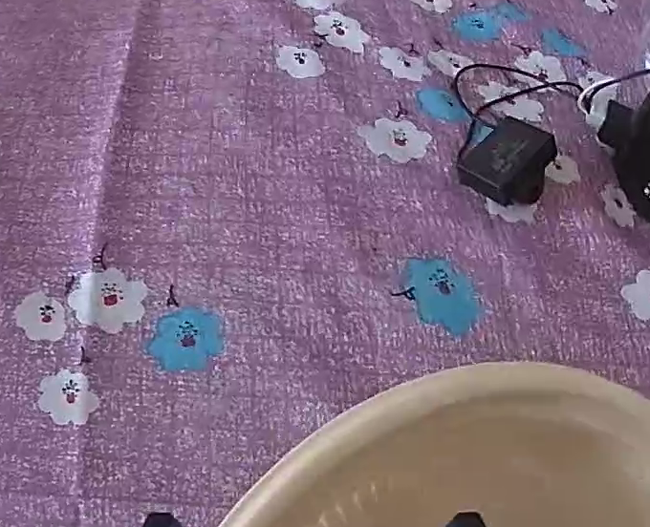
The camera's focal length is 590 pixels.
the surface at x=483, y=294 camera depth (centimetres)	19
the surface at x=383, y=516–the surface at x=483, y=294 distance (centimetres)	9
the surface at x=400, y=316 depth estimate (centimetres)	18
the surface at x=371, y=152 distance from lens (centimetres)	22
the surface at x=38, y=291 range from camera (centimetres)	18
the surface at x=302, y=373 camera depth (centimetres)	17
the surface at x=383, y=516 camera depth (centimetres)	13
